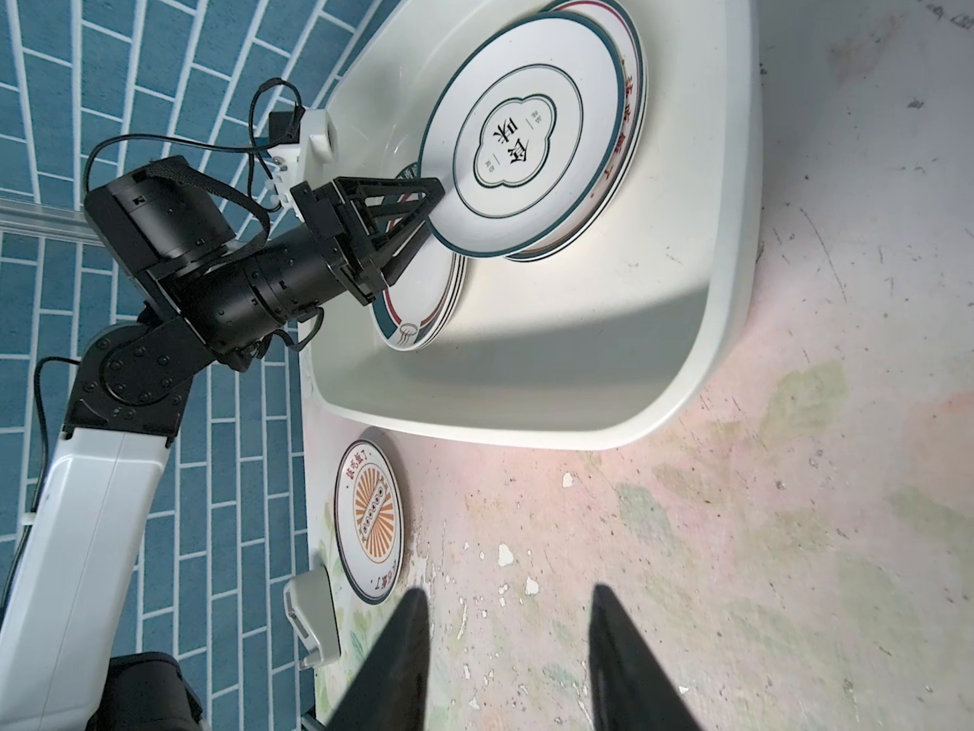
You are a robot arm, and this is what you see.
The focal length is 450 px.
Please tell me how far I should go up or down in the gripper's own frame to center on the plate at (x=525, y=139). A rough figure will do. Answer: up: 7 cm
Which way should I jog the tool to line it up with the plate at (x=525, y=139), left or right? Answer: right
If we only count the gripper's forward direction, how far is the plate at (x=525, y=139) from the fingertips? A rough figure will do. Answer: 32 cm
